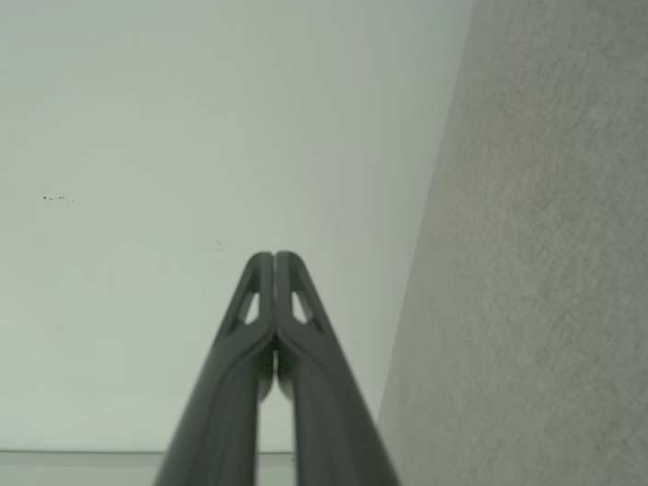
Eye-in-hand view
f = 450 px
Q: In terms of distance to the camera, which is greater: point <136, 36> or point <37, 312>? Return JSON.
A: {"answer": "point <37, 312>"}
Q: Please identify which of point <258, 33> and point <449, 350> is nearest the camera. Return JSON.
A: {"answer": "point <449, 350>"}
Q: Which is the far one, point <167, 112> or point <604, 371>? Return JSON.
A: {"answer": "point <167, 112>"}
Q: Find the distance between point <16, 285> and the camera. [centimeters] Return JSON.
A: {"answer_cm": 55.4}
